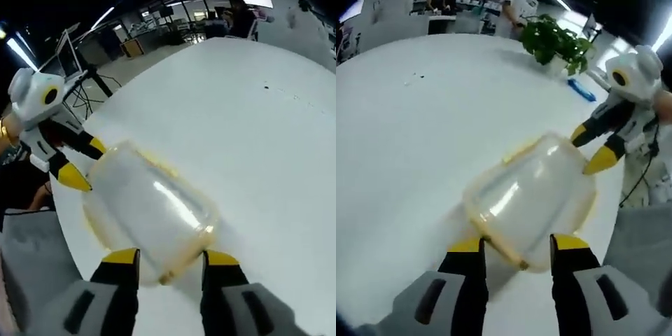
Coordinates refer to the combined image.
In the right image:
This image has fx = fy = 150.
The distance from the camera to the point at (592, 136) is 0.20 m.
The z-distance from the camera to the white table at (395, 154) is 0.18 m.
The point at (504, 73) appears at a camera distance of 0.43 m.
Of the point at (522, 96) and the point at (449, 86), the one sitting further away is the point at (522, 96).
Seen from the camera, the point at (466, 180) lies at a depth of 0.20 m.
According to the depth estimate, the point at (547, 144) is 0.21 m from the camera.
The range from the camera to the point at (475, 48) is 0.51 m.
